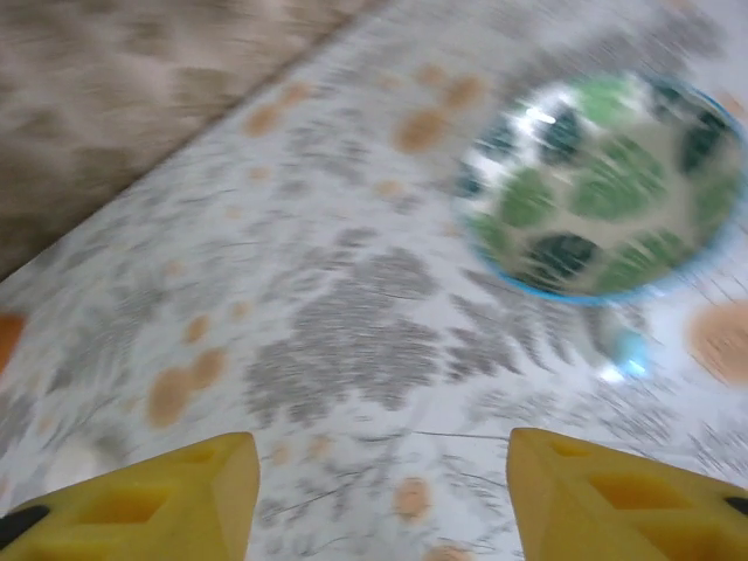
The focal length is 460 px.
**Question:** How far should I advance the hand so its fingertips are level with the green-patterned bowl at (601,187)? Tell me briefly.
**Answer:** About 17.7 cm along the axis.

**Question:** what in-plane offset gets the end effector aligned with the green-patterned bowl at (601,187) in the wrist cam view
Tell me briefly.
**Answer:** About 12.3 cm right and 1.2 cm up.

